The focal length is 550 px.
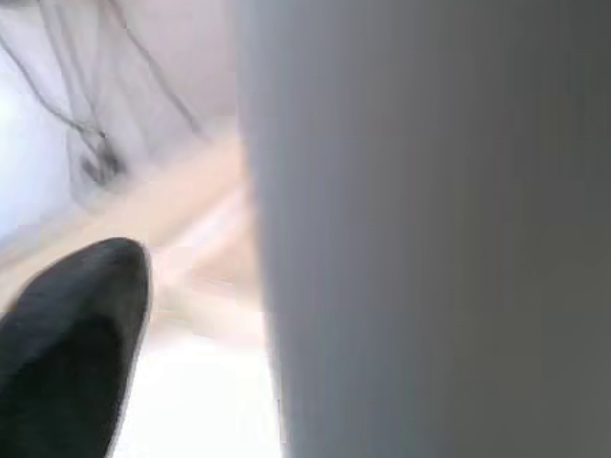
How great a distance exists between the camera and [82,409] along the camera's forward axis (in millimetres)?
70

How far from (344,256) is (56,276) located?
52 mm

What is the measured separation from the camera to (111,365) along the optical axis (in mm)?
75

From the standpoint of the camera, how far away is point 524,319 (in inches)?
1.93

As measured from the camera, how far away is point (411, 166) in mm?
44

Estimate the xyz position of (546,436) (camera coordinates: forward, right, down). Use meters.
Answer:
(0.056, 0.023, 0.020)

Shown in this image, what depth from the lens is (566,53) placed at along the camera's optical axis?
0.126ft

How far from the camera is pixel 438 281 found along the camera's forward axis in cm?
4.8

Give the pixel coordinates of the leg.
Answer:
(472,205)

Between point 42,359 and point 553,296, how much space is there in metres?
0.06

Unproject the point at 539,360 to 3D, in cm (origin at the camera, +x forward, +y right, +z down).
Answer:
(5.1, 2.1, 1.2)

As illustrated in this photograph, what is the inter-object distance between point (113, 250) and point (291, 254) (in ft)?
0.17

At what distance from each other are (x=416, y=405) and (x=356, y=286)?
0.01 meters

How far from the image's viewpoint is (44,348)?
0.218ft

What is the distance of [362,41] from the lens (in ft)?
0.13
